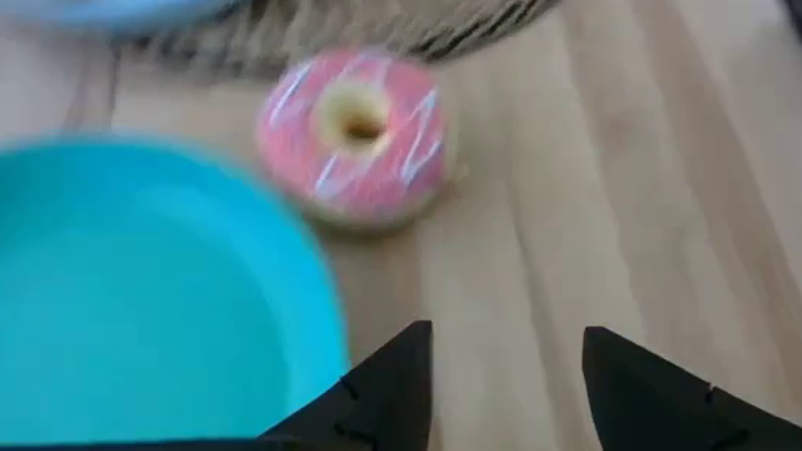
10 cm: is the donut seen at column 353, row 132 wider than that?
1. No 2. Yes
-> 1. No
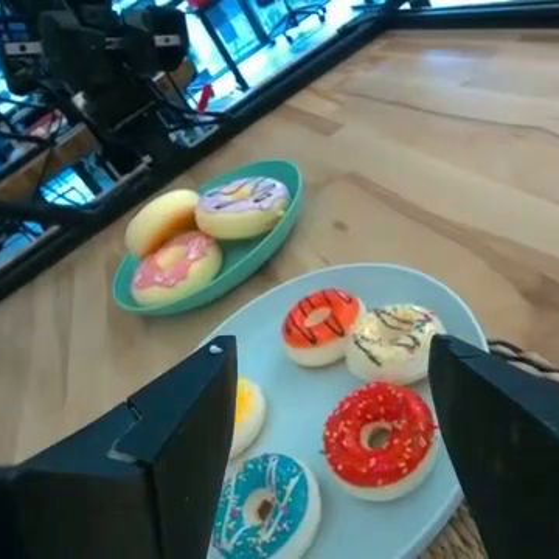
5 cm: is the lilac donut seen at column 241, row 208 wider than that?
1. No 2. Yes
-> 2. Yes
